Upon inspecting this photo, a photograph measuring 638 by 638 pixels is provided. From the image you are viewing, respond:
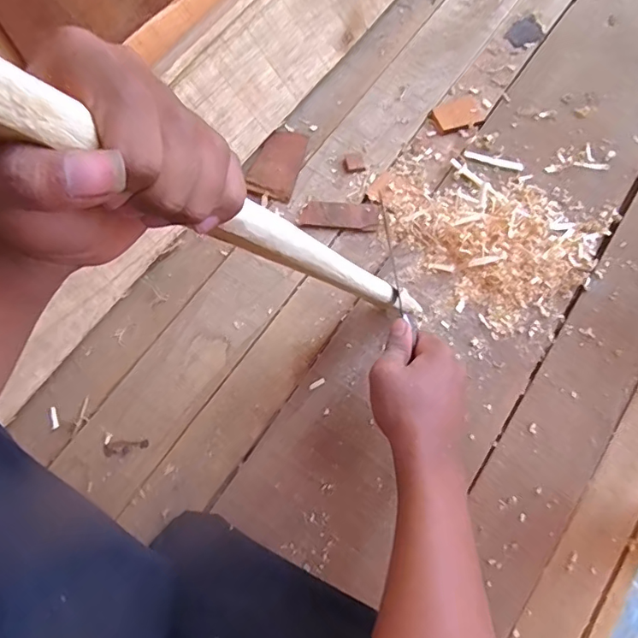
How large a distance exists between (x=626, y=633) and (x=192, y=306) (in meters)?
0.970

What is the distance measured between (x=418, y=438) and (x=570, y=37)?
2.096ft

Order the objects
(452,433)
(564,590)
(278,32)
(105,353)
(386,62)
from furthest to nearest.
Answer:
(386,62), (278,32), (105,353), (564,590), (452,433)

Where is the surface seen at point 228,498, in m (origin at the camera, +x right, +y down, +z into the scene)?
(-0.087, 0.172, 0.475)

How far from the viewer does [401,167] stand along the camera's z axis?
61.3cm

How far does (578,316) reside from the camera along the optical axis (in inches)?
21.43

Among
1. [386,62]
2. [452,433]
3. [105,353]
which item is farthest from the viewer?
[386,62]

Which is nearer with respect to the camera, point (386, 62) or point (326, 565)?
point (326, 565)

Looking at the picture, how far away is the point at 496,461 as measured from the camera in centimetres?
49.5

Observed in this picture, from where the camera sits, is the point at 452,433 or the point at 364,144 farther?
the point at 364,144

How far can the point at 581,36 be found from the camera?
2.251 ft

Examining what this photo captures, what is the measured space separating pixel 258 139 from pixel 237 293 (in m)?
0.197

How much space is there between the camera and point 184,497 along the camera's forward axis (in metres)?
0.486

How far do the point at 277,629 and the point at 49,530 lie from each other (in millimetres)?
187

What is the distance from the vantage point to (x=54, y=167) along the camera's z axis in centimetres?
16.2

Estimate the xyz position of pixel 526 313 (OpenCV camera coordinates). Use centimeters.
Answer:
(22.7, -0.6, 54.1)

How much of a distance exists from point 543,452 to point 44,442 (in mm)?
498

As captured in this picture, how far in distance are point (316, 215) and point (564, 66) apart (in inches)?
16.22

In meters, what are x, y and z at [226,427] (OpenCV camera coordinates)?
(-0.095, 0.111, 0.505)

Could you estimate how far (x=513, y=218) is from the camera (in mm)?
568

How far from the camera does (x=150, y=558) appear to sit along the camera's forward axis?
0.366 m

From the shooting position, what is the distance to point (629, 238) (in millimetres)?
576

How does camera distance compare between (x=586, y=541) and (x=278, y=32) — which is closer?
(x=586, y=541)
